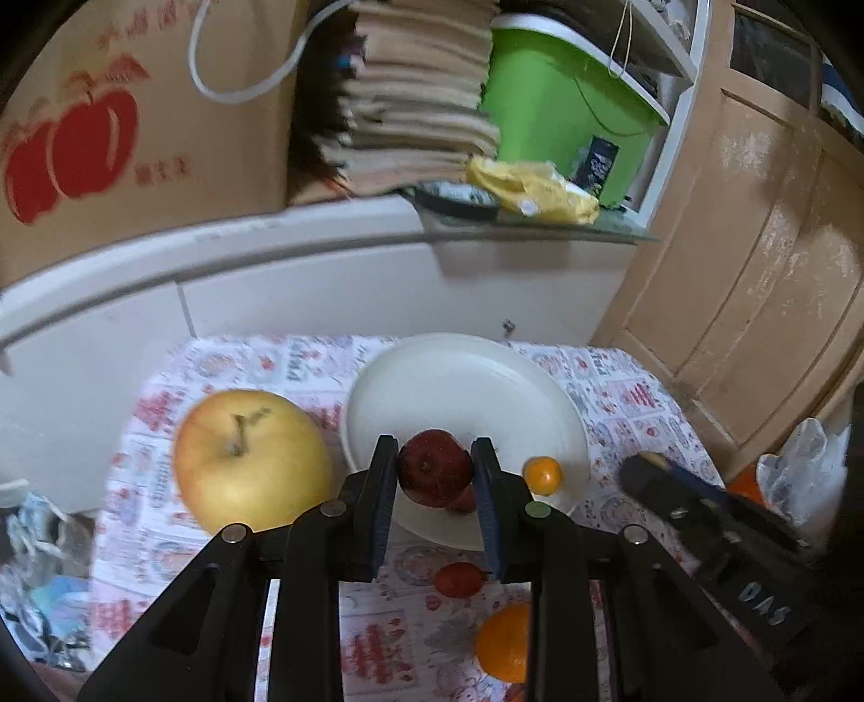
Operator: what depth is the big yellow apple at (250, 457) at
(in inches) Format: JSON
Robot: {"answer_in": 5.2}
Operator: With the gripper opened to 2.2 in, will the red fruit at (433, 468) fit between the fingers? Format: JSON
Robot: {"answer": true}
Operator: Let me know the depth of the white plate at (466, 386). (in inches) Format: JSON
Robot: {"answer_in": 11.4}
